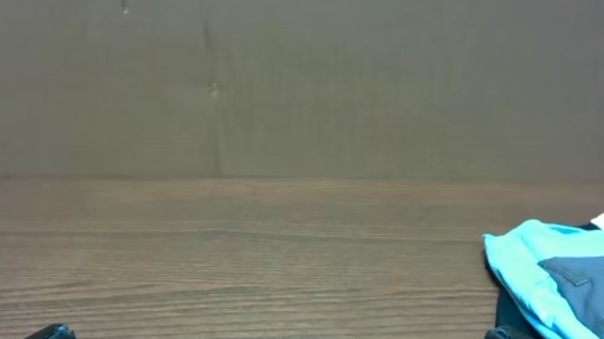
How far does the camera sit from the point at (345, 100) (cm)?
approximately 59.4 cm
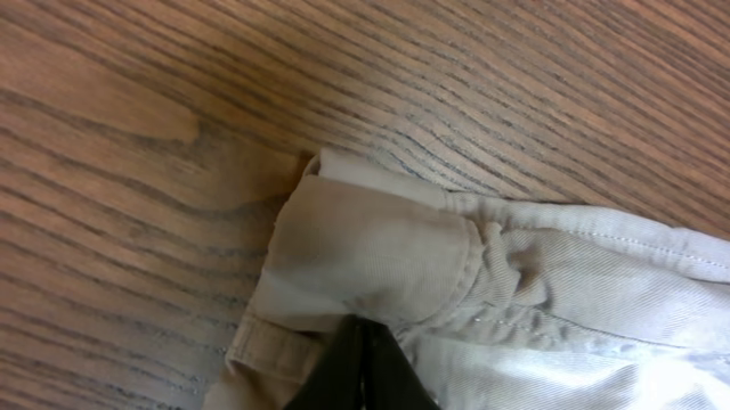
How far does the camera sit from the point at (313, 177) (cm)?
approximately 10.5 cm
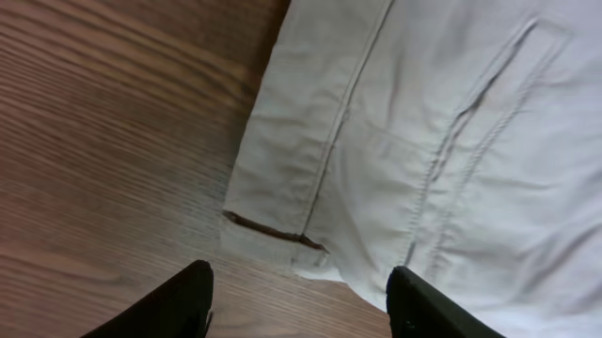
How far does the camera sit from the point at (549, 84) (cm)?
approximately 15.7 cm
